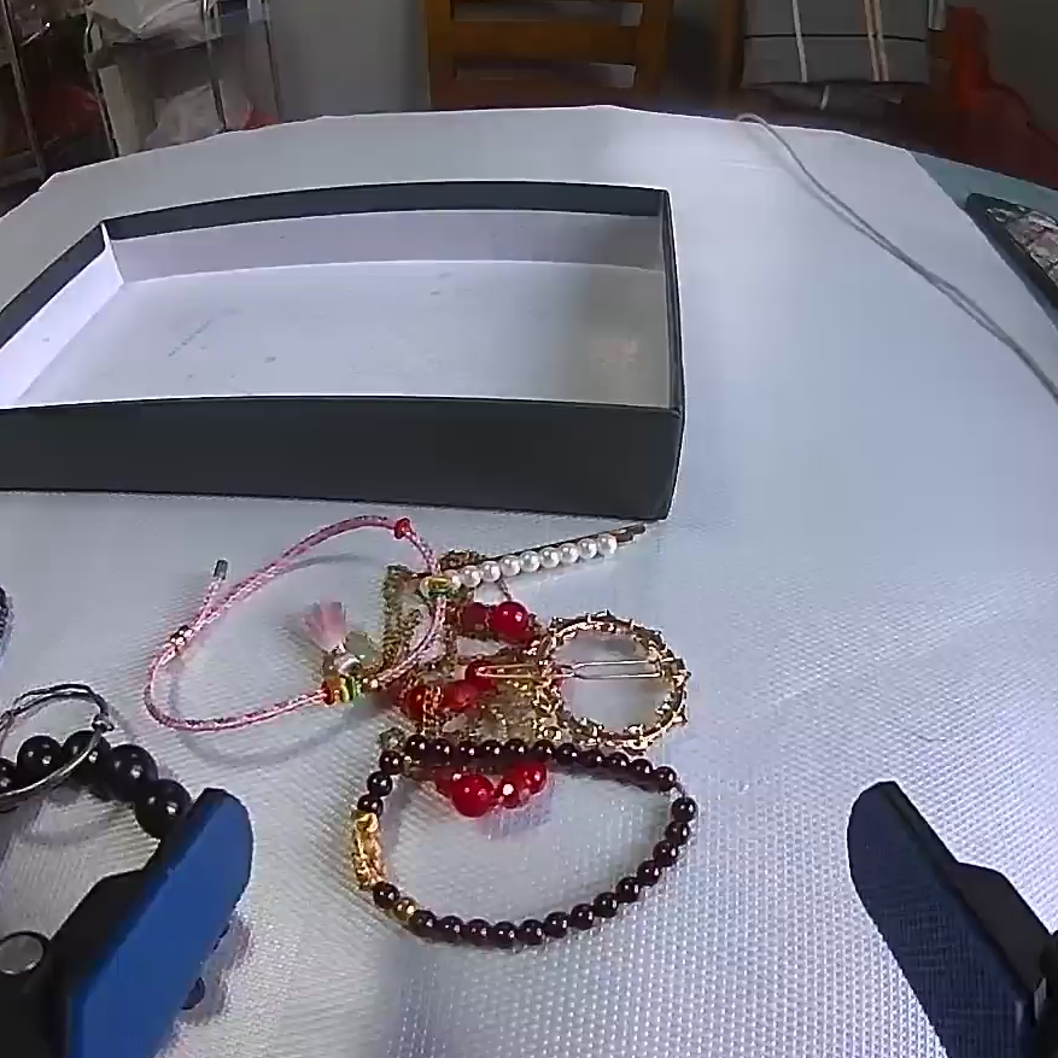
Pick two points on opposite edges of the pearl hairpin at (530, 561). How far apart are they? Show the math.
Physical span: about 6.3 cm
Opposite edges: (420, 586), (637, 537)
Span in pixels = sqrt((637 - 420)^2 + (586 - 537)^2) = 222 px
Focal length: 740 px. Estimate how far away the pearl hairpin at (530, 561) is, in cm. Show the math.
Depth = focal length * physical span / span in pixels = 740 * 6.3 / 222 = 21.0 cm
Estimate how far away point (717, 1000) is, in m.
0.133
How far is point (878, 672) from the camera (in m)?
0.183
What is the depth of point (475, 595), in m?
0.201
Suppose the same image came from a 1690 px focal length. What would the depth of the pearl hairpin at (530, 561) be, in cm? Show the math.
Depth = focal length * physical span / span in pixels = 1690 * 6.3 / 222 = 48.0 cm
